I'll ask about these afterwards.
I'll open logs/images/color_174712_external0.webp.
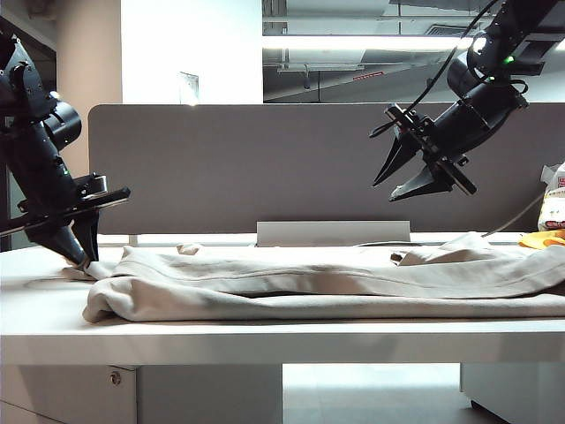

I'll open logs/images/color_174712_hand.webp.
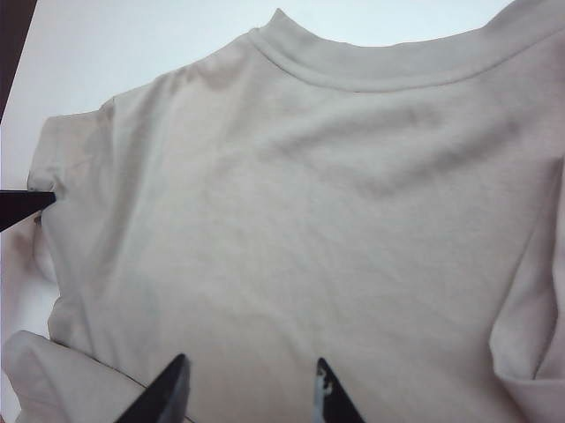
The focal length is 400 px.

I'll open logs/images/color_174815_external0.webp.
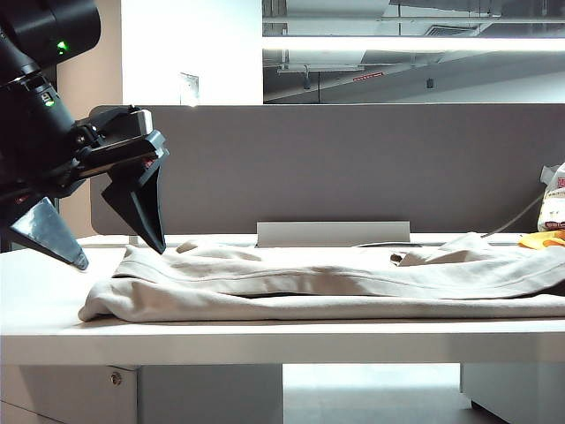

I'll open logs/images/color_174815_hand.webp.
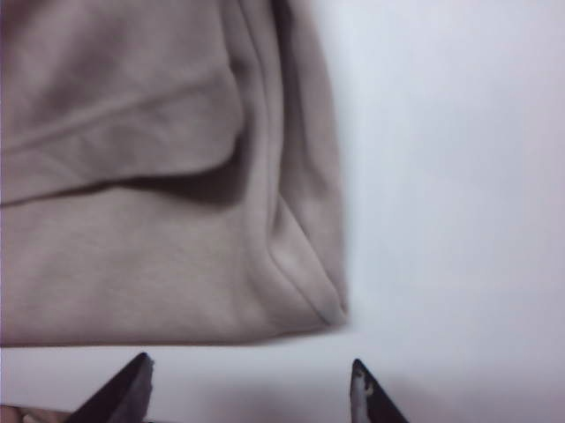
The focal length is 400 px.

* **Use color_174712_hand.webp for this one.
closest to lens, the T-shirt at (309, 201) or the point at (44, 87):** The T-shirt at (309, 201).
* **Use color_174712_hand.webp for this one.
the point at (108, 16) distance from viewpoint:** 48 centimetres.
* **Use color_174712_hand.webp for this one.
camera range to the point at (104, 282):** 37 centimetres.
